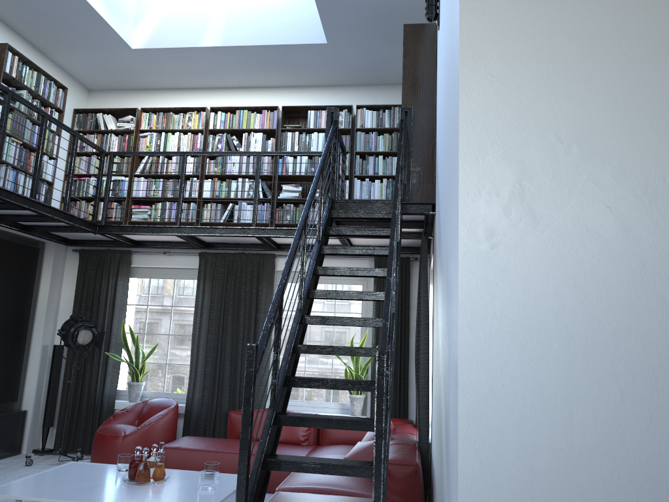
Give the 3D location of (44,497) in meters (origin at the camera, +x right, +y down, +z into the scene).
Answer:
(-2.01, 1.87, 4.01)

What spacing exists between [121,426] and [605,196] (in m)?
5.47

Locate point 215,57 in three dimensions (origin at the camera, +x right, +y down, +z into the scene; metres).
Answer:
(-1.36, -1.95, 6.62)

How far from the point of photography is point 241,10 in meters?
6.43

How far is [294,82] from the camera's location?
716 centimetres

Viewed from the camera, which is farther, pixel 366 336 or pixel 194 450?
pixel 366 336

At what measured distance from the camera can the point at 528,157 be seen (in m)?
2.06

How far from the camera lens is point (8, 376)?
21.1 ft

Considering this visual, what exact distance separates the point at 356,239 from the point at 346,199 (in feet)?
1.78

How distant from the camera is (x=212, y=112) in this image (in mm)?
7077

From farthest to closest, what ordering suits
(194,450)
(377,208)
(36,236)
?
1. (36,236)
2. (194,450)
3. (377,208)

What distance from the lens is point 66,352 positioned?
6918mm

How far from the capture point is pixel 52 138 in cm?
649

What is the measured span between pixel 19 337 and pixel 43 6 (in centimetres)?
362

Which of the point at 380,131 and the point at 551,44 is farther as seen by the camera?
the point at 380,131

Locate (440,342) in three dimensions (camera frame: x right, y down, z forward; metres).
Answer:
(0.62, 0.68, 3.42)

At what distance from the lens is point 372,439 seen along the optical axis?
5.08 meters

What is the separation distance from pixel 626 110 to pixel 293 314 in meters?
5.25

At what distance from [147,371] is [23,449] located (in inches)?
62.5

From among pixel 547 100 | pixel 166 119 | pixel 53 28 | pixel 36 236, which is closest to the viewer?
pixel 547 100

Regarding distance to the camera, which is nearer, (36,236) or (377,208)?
(377,208)

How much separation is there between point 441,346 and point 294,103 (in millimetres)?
4774

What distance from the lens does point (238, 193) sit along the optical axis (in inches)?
269
